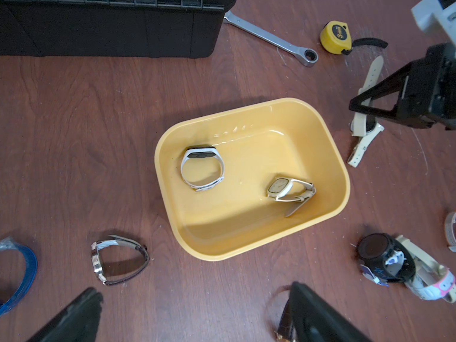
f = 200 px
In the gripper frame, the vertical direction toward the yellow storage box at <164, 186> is down.
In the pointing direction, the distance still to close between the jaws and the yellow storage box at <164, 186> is 15.3 cm.
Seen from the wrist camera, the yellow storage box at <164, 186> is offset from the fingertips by 4.3 cm to the left.
